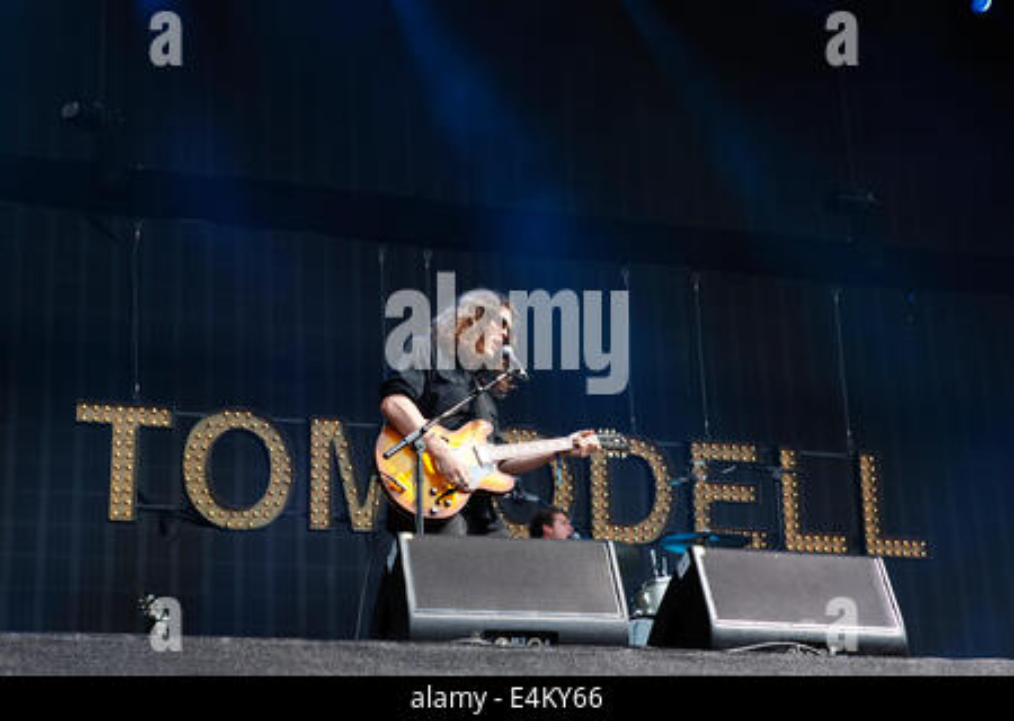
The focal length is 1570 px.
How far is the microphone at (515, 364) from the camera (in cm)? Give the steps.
Edge pixels: (504, 345), (525, 380)
Real size across the line of sight: about 12.1 cm
Size in pixels = sqrt((525 - 504)^2 + (380 - 345)^2) = 41 px
Depth = focal length * real size / size in pixels = 1570 * 12.1 / 41 = 463.3 cm
